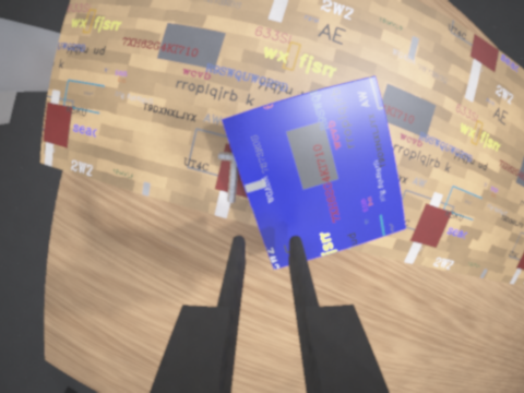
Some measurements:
What translation, sideways and vertical only, points the jaws at the box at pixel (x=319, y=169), in centimetres?
Answer:
3 centimetres right / 4 centimetres up
Exercise: find the lateral displacement from the fingertips to point (x=107, y=349). (Unit: centimetres)
Answer:
20 centimetres left
From where this photo was taken, how far away is the hex key, in centimetres?
Answer:
22 centimetres
Check whether point (x=461, y=253) sits less than 45 centimetres away from the jaw tips. Return a boolean.
Answer:
true
To get my fingers lined up with point (x=52, y=124), which way and how far do I move sideways, in centimetres?
Answer:
19 centimetres left
Does the robot need to move its hand up or down, as its camera sees things, to point at point (x=52, y=124)?
Answer:
up
Say the move that gets the fingers lined up with the hex key. (Unit: centimetres)
Answer:
3 centimetres left / 3 centimetres up
